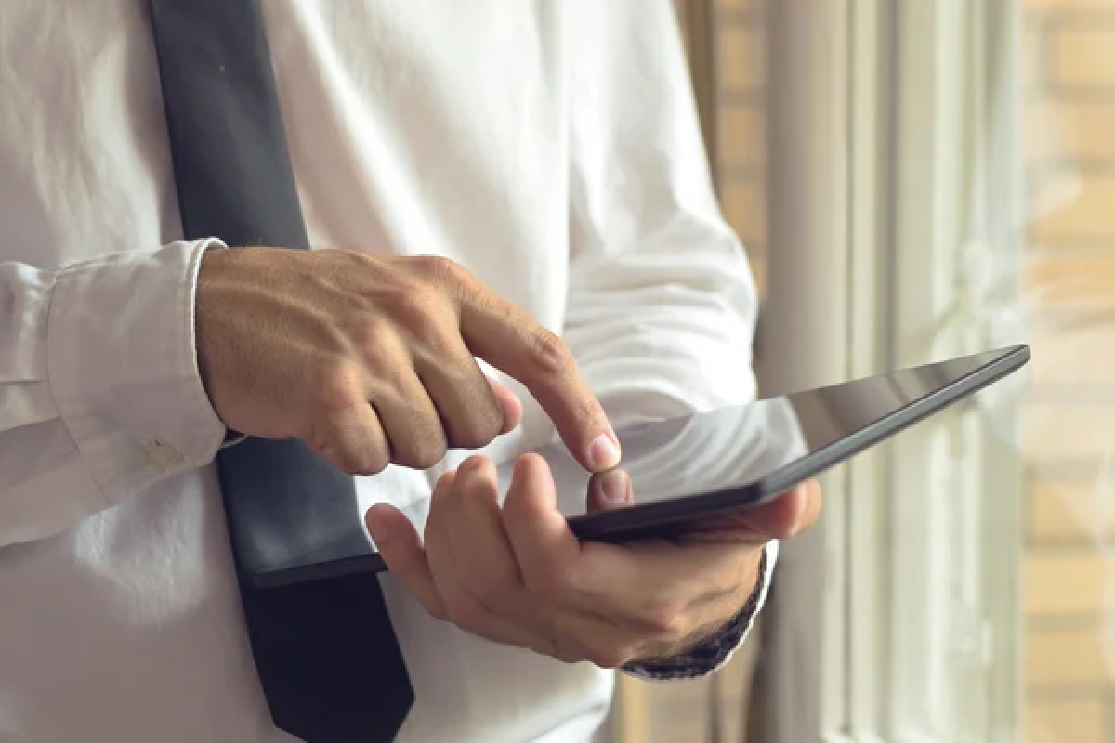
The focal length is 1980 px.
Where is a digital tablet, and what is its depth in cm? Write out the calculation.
Location: (679, 463)
Edge pixels: (249, 569), (1024, 363)
Size in pixels = sqrt((1024 - 249)^2 + (569 - 363)^2) = 802 px
Real size: about 26.0 cm
Depth = focal length * real size / size in pixels = 1980 * 26.0 / 802 = 64.2 cm
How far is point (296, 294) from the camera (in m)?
0.653
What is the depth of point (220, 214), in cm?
73.3
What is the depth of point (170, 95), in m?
0.734
